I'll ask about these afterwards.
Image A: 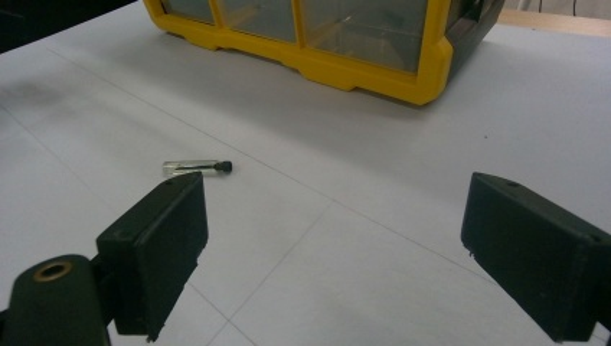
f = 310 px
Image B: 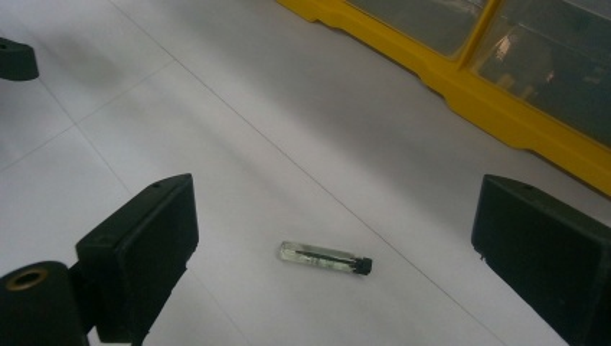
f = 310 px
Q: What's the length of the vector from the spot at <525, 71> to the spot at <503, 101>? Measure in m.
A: 0.021
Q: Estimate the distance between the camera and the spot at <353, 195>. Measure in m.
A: 0.201
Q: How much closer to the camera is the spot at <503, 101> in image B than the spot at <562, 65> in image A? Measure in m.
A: 0.080
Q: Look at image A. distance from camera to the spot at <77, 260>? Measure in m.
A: 0.062
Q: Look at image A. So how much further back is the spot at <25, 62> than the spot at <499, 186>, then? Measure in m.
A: 0.327
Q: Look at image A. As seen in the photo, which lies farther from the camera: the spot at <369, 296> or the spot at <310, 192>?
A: spot at <310, 192>
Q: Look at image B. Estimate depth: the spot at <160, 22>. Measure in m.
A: 0.286
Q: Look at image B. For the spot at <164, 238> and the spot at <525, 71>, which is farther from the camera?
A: spot at <525, 71>
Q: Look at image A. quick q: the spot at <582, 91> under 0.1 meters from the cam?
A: nope
